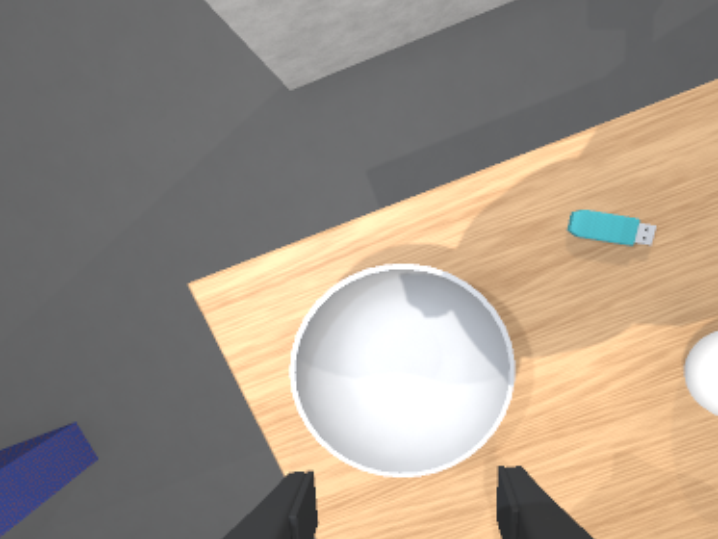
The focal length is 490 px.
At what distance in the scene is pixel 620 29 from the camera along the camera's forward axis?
1.130 meters

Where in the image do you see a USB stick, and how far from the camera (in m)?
(611,228), 0.281 m

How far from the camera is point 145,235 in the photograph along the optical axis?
1.296 meters

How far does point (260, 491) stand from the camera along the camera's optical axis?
4.405ft

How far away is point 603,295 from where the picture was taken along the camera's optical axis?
0.294 m

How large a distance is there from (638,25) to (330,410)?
48.78 inches

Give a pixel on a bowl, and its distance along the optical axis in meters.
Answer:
[403, 370], 0.309 meters

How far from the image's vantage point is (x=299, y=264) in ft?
1.026

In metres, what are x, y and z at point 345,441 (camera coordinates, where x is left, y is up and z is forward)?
(0.007, -0.108, 0.288)

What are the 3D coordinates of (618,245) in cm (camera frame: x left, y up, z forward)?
(-16.5, 1.3, 29.0)

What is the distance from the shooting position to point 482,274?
0.301 meters

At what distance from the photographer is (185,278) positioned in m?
1.298

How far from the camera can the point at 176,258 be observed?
1.295 m
